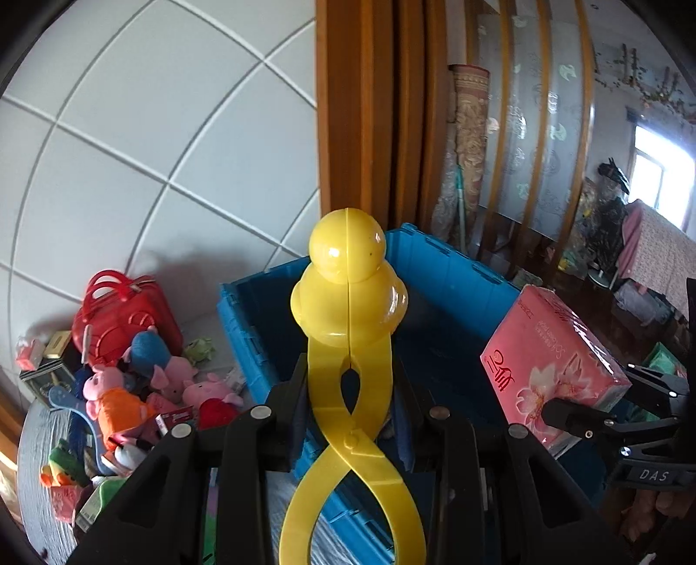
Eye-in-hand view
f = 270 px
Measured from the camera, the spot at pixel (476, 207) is 112.6 centimeters away.
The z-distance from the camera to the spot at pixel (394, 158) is 79.6 centimeters.
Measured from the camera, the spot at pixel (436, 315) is 54.7 centimeters away.
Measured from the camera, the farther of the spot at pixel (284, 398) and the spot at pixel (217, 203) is the spot at pixel (217, 203).
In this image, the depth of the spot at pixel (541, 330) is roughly 15.1 centimeters.
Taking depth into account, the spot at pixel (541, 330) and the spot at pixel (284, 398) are 17.1 centimeters apart.
